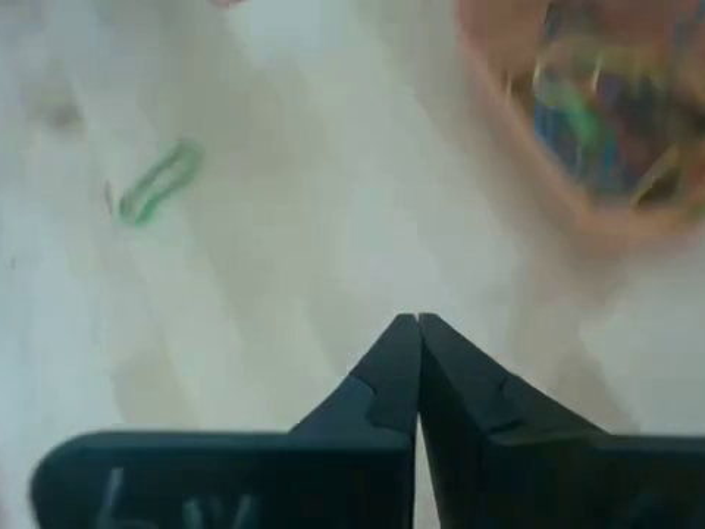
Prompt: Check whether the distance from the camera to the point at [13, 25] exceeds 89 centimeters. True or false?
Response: false

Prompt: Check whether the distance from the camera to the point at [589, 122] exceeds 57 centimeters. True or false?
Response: false

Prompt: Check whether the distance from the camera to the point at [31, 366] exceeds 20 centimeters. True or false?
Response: true

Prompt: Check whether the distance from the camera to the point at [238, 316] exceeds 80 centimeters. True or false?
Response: false

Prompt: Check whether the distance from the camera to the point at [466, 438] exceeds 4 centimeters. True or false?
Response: true

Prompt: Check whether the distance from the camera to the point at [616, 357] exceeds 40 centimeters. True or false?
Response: false

